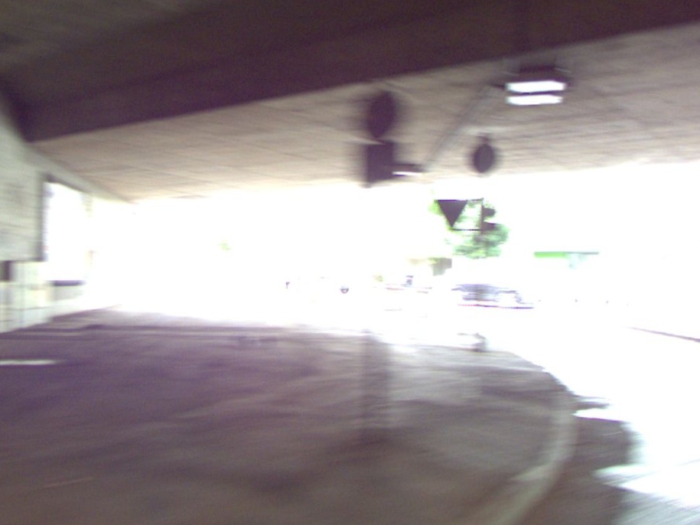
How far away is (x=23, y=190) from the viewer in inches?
679

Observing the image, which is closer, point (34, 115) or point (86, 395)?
point (86, 395)

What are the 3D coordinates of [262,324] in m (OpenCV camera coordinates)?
(-2.10, 1.43, 17.96)

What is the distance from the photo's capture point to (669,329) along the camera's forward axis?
20530mm

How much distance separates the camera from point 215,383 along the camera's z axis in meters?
9.08

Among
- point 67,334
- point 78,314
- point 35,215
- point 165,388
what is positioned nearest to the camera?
point 165,388

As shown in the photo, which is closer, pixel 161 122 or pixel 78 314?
pixel 161 122

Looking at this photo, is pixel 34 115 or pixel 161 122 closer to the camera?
pixel 161 122

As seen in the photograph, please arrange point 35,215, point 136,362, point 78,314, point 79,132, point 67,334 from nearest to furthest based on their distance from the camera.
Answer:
point 136,362
point 67,334
point 79,132
point 35,215
point 78,314

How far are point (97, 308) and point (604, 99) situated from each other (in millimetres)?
15809

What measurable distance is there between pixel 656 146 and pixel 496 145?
11.1 feet

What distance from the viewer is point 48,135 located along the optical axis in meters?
16.8

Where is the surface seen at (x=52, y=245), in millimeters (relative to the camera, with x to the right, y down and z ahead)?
(-7891, -451, 19179)

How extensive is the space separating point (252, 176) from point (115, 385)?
48.9ft

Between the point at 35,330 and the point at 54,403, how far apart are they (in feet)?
29.8

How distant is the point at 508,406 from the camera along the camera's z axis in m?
8.93

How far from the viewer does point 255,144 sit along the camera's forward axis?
17.8m

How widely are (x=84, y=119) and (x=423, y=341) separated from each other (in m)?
8.59

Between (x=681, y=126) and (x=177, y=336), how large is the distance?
1062cm

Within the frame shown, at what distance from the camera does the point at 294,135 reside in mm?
16684

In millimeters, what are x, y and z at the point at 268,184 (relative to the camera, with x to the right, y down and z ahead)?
(-2684, -2436, 24567)

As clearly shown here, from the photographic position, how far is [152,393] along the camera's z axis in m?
8.09

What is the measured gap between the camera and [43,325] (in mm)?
16260
